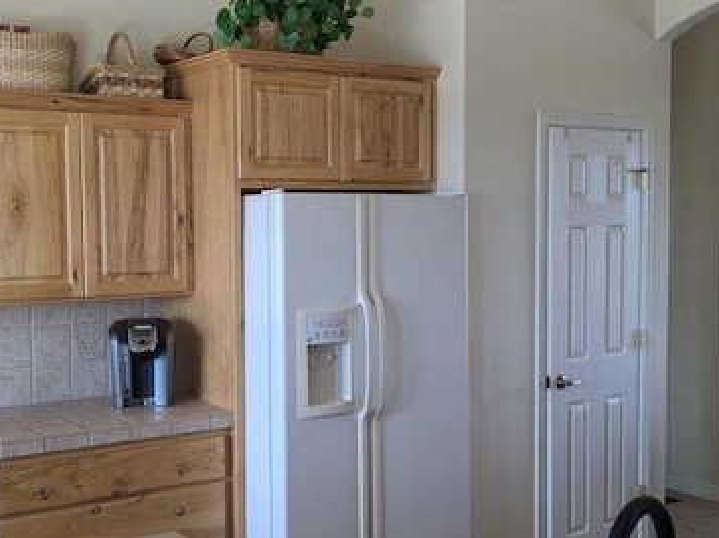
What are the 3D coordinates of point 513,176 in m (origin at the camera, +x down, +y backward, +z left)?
(-0.38, -4.11, -0.63)

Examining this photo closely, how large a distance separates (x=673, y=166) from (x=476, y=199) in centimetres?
222

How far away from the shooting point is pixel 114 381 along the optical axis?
376 centimetres

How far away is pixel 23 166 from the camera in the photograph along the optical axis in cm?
348

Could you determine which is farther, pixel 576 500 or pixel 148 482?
pixel 576 500

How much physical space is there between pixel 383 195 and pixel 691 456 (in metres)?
3.06

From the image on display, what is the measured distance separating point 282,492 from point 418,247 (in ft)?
3.34

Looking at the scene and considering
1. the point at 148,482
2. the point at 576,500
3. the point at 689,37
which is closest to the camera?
the point at 148,482

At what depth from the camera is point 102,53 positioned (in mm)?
3947

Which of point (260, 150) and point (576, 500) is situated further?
point (576, 500)

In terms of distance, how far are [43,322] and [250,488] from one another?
104cm

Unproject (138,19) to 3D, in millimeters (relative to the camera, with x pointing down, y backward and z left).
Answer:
(-1014, -4026, 895)

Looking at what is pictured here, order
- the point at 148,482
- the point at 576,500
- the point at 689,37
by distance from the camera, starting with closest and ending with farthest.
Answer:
the point at 148,482 → the point at 576,500 → the point at 689,37

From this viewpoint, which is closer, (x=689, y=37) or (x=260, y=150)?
(x=260, y=150)

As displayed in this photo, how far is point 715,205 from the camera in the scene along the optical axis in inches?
220

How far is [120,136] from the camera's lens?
369cm

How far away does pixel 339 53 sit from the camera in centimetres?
433

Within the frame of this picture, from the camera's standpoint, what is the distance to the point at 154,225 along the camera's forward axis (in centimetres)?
377

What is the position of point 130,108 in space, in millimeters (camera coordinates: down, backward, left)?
(-602, -3715, 855)

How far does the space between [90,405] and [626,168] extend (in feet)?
8.28

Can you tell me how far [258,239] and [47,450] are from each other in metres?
1.00

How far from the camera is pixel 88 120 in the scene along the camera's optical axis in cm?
361

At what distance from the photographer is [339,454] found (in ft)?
11.7
